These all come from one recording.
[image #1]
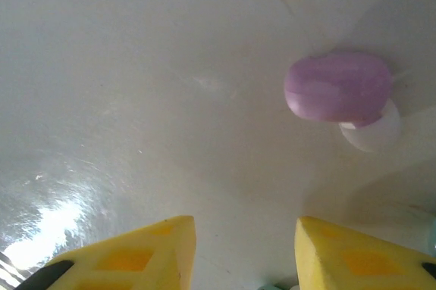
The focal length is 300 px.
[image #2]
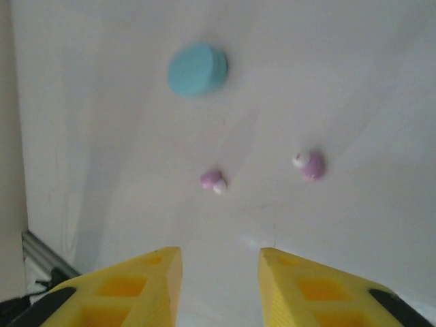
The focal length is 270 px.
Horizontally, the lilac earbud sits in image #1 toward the right.
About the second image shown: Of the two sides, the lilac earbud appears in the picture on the right.
